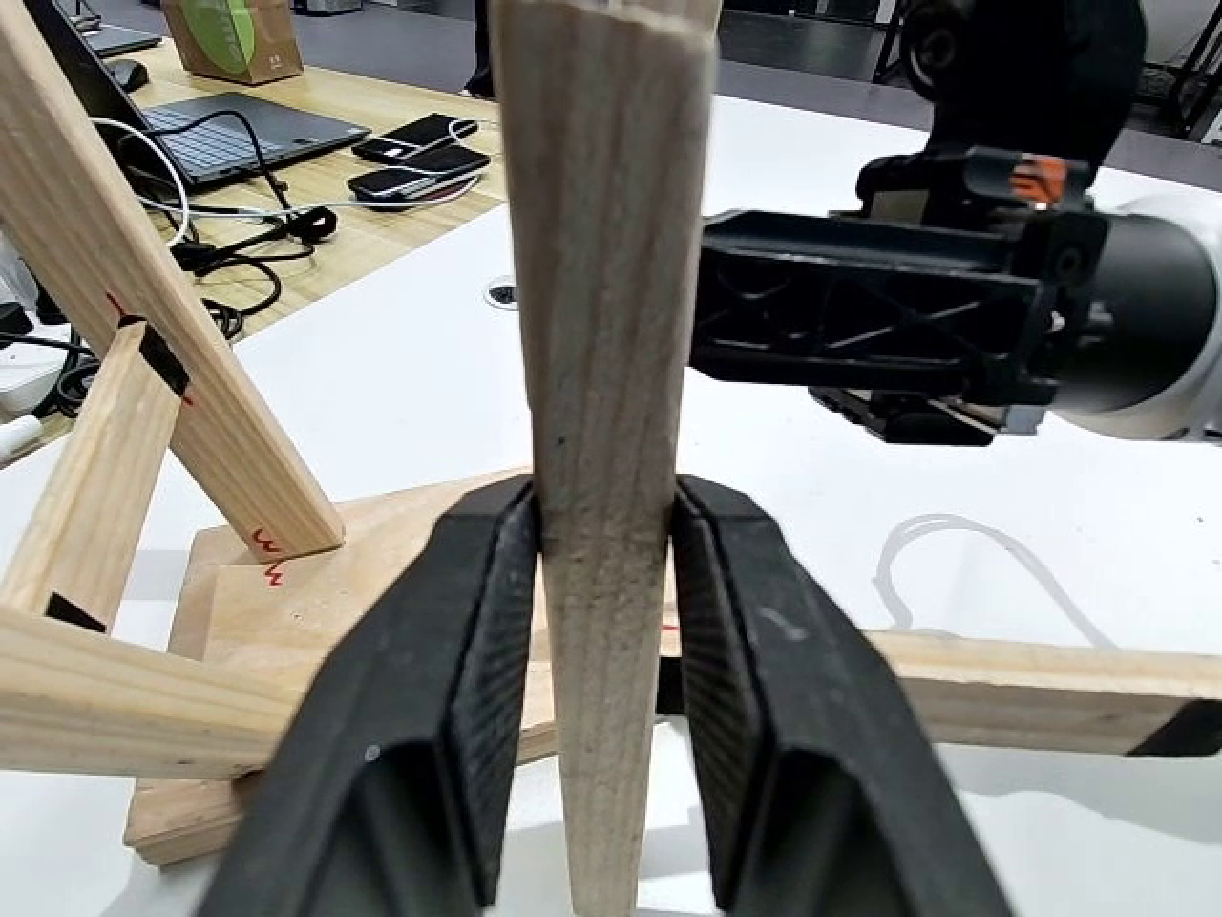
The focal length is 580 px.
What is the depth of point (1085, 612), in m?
0.29
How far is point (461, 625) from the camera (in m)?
0.06
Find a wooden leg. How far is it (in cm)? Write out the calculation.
Pixel: (73, 218)
Edge pixels: (78, 330), (178, 268)
Size in the image = √((178 - 78)² + (330 - 268)²) = 118 px
Physical size ≈ 3.6 cm
Depth = focal length × physical size / size in the image = 580 × 3.6 / 118 = 17.7 cm
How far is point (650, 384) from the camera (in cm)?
8.2
